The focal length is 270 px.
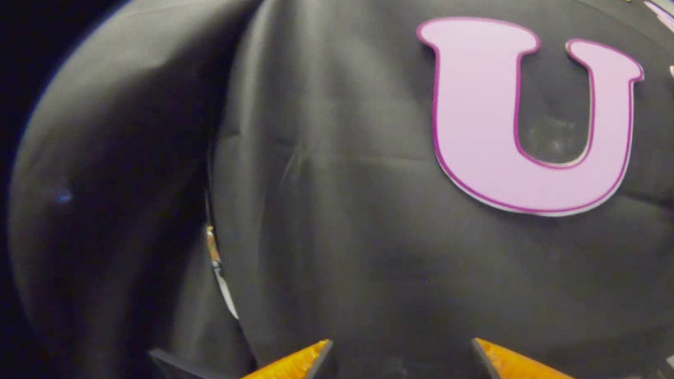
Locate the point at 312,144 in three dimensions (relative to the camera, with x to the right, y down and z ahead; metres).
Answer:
(-0.033, -0.065, 0.337)

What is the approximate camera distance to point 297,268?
1.118 ft

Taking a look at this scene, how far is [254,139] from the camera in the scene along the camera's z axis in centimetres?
28.7

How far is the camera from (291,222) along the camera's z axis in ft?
1.091

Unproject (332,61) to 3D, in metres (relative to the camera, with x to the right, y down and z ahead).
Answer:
(-0.018, -0.193, 0.319)

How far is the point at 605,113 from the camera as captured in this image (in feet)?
0.617

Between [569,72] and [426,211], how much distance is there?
0.278m

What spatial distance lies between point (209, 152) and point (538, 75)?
0.399m

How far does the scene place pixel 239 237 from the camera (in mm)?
301

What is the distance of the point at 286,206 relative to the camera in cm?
32.6

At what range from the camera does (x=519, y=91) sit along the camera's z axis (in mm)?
240

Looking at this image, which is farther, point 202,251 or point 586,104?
point 202,251

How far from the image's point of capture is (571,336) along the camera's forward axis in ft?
0.768

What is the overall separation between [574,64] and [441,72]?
0.172m

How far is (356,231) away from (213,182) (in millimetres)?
195

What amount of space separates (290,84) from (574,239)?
42.3 cm

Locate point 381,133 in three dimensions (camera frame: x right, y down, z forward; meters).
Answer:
(0.050, -0.079, 0.318)

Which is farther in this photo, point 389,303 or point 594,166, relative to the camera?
point 389,303

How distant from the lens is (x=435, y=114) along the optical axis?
11.42 inches

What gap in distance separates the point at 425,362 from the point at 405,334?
8.3 cm

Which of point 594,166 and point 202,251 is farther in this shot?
point 202,251
